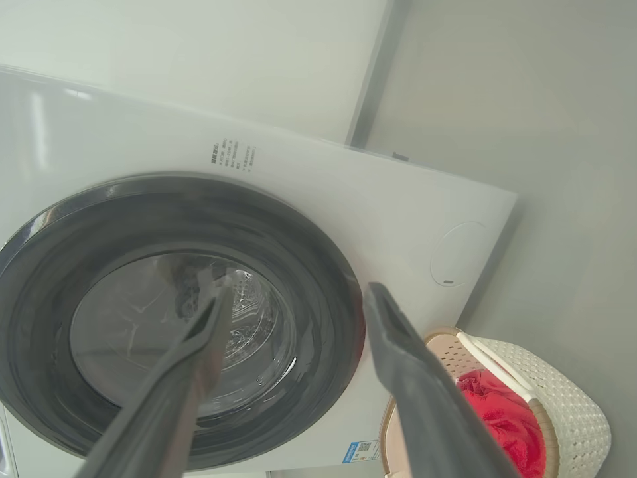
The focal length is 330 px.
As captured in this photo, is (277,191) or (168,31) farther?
(168,31)

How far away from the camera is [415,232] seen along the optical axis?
0.45 m

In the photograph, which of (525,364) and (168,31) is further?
(168,31)

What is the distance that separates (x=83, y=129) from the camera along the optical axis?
0.979ft

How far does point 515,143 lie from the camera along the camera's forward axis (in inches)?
20.45

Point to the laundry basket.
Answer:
(567, 398)

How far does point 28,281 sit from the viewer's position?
1.045 ft

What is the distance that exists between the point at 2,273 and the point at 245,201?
259 mm

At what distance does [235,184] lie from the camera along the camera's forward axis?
1.049ft

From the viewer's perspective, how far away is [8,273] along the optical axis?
0.30m

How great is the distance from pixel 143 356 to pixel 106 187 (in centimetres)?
27.0

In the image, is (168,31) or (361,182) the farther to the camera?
(168,31)

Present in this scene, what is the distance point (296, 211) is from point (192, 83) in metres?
0.60

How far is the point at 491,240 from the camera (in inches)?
19.28

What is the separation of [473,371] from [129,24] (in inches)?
36.24

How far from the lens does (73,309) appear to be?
1.190ft

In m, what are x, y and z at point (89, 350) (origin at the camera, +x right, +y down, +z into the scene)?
(-0.299, 0.145, 0.394)

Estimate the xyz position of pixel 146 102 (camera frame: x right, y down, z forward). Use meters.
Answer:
(-0.162, -0.129, 0.307)
